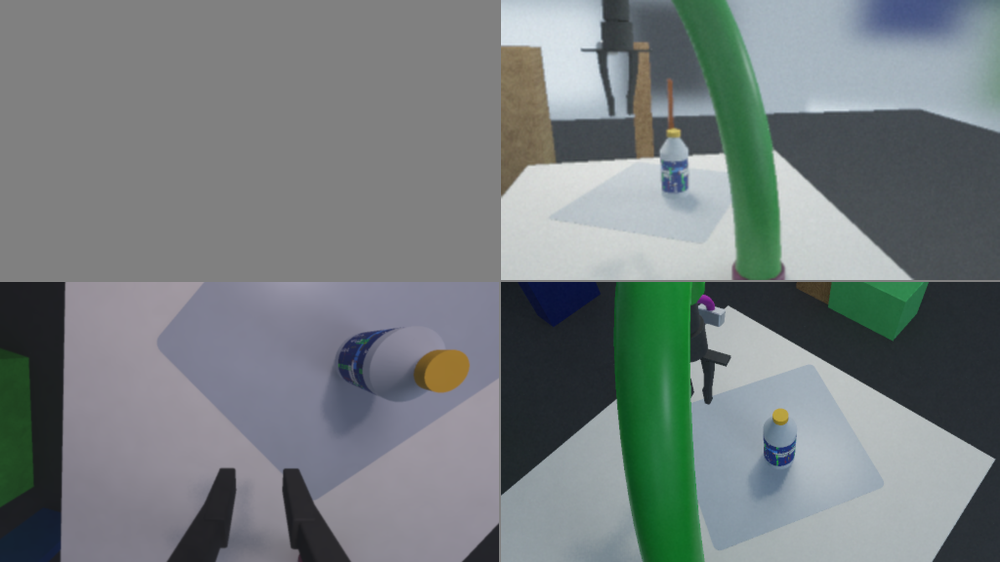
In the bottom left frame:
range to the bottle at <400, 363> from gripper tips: 156 millimeters
